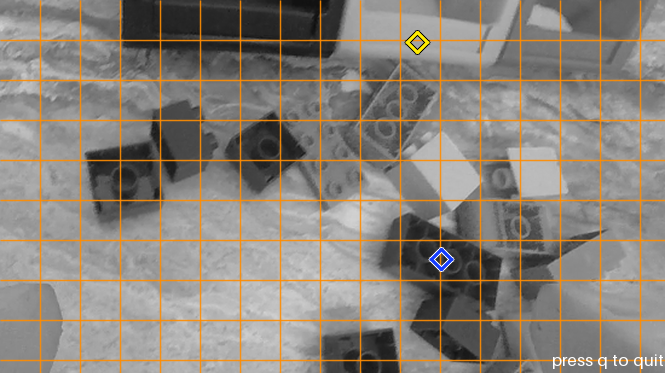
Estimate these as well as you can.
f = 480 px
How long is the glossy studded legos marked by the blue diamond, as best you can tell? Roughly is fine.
3 inches
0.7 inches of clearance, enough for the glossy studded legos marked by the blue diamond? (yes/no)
no
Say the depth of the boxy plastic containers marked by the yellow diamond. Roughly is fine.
12 inches
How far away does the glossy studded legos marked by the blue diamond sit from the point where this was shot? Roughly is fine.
10 inches
